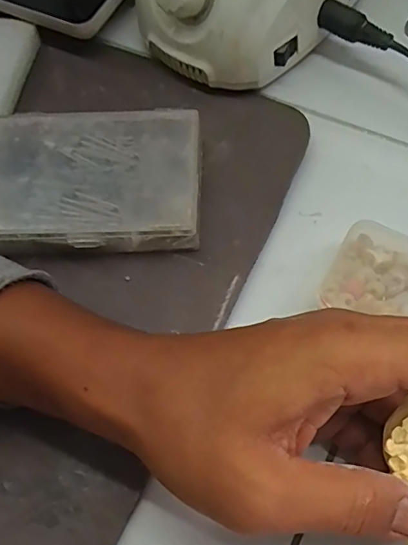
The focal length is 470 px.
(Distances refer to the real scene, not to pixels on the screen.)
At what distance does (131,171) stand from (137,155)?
0.01 meters

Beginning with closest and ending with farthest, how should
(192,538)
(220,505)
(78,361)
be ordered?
(220,505) → (78,361) → (192,538)

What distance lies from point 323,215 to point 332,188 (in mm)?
17

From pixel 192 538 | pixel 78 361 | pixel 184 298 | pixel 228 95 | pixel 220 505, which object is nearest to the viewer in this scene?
pixel 220 505

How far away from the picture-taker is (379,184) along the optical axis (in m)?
0.27

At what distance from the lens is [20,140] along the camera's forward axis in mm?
285

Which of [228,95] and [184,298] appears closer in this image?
[184,298]

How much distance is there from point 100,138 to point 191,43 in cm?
7.7

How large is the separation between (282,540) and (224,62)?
258mm

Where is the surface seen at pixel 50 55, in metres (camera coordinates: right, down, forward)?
(-0.099, -0.141, 0.339)

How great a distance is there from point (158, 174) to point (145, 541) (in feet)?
0.61

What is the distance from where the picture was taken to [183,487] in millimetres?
155

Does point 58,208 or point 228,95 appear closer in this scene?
point 58,208

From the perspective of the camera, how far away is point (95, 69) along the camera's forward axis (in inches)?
12.80

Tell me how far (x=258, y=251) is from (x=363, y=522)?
0.15 meters

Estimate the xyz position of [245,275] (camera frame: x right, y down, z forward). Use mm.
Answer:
(23, 2, 255)

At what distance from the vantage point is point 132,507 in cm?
21.4

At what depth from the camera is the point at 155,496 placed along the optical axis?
214 mm

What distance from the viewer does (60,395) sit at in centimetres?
18.3

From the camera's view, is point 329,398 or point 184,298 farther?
point 184,298

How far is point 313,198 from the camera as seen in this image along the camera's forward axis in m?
0.27

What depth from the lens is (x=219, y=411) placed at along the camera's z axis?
15.8 centimetres

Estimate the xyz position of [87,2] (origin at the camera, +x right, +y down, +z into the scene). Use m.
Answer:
(-0.068, -0.160, 0.310)
